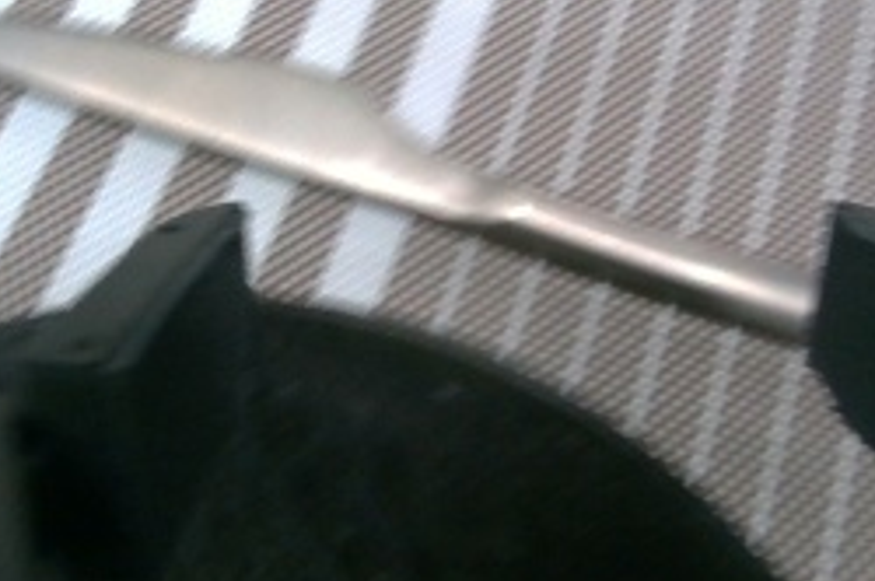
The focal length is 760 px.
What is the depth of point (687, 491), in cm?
10.9
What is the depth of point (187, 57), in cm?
14.6
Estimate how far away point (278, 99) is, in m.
0.145
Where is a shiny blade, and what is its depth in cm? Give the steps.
Location: (267, 113)
Opposite edges: (175, 133), (199, 57)
Span in the image = sqrt((199 - 175)**2 + (133 - 57)**2) = 80 px
Physical span ~ 1.6 cm
Depth = focal length * physical span / span in the image = 760 * 1.6 / 80 = 15.2 cm
